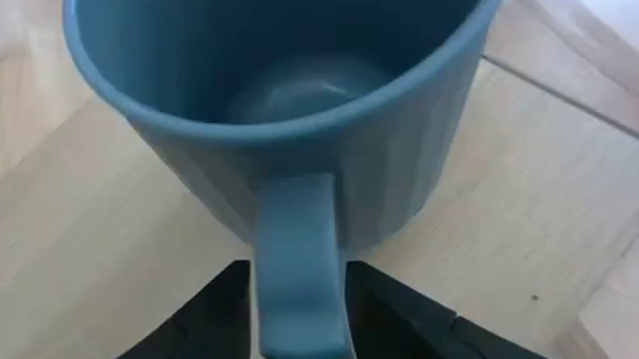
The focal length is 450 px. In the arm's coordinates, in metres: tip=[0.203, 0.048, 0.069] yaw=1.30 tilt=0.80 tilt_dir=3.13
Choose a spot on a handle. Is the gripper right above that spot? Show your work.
Handle: at (306, 348)
Going straight down, the gripper lands at: (310, 278)
Offset right in the image ≈ 0.004 m
Offset up in the image ≈ -0.020 m
Image right, in the arm's axes = (cos(yaw), sin(yaw)) = (cos(1.30), sin(1.30)) = (0.267, 0.964)
Image up, in the arm's axes = (-sin(yaw), cos(yaw)) = (-0.964, 0.267)
Move = offset right · image right + offset up · image up = 0.004 · (0.267, 0.964) + (-0.020) · (-0.964, 0.267) = (0.020, -0.001) m
New position = tip + move = (0.203, 0.048) + (0.020, -0.001) = (0.223, 0.047) m
Distance to move = √(0.020² + (-0.001)²) = 0.02002 m
Lined up (within 0.02 m)? 0.02002 ≥ 0.02, so no
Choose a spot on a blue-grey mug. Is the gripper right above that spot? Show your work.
Blue-grey mug: at (283, 67)
Going straight down, the gripper lands at: (310, 278)
Offset right in the image ≈ -0.008 m
Offset up in the image ≈ 0.073 m
Image right, in the arm's axes = (cos(yaw), sin(yaw)) = (cos(1.30), sin(1.30)) = (0.267, 0.964)
Image up, in the arm's axes = (-sin(yaw), cos(yaw)) = (-0.964, 0.267)
Move = offset right · image right + offset up · image up = -0.008 · (0.267, 0.964) + 0.073 · (-0.964, 0.267) = (-0.073, 0.012) m
New position = tip + move = (0.203, 0.048) + (-0.073, 0.012) = (0.130, 0.060) m
Distance to move = √((-0.073)² + 0.012²) = 0.074 m
Lined up (within 0.02 m)? 0.074 ≥ 0.02, so no
